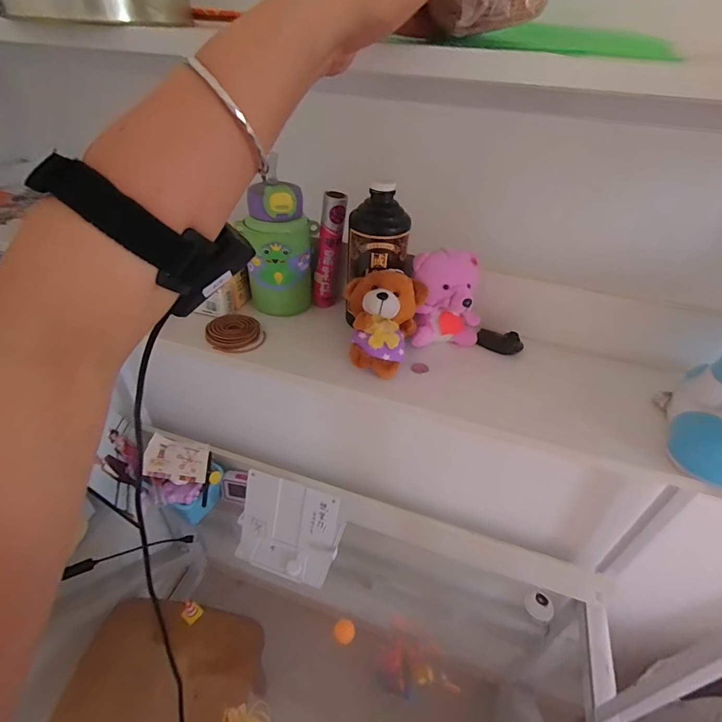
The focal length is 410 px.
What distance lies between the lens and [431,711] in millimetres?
1168

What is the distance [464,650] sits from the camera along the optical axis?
1163 mm

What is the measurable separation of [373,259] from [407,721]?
4.372 ft

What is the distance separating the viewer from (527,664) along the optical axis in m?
1.069

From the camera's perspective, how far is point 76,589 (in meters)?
0.912

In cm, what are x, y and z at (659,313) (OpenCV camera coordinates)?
(38.0, -6.2, 52.7)

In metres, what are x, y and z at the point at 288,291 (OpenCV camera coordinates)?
(-0.096, -0.091, 0.537)

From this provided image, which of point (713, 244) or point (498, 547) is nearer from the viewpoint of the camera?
point (713, 244)

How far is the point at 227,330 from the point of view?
0.507 m

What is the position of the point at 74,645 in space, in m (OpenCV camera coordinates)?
(-0.663, 0.656, 0.944)

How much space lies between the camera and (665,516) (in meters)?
0.671

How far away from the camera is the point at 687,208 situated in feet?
1.606

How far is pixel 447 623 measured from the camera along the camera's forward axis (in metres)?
1.190

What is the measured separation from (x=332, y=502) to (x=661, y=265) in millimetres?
655

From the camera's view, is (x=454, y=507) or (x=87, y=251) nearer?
(x=87, y=251)

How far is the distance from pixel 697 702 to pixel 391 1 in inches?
46.33

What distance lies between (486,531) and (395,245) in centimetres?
66.3

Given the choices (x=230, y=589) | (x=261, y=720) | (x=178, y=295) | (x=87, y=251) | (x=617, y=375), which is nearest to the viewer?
(x=87, y=251)

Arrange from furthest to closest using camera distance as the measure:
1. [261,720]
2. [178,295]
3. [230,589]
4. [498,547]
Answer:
[230,589], [498,547], [261,720], [178,295]

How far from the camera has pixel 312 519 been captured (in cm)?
83.1

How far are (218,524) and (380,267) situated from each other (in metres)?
1.206

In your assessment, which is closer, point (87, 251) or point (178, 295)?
point (87, 251)

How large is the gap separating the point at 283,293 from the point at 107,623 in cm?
97.7
